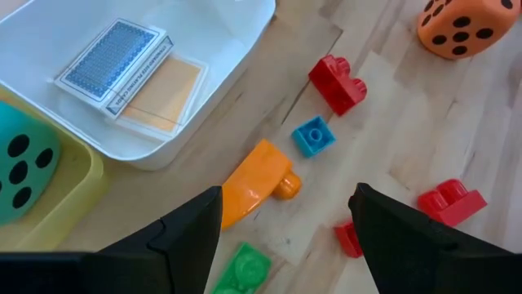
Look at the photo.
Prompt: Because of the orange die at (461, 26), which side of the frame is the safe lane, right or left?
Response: left

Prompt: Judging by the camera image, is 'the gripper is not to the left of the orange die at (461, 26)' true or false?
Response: false

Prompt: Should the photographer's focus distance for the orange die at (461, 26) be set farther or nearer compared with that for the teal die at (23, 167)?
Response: farther

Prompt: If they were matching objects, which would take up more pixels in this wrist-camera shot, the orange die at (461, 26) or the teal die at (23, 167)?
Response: the teal die

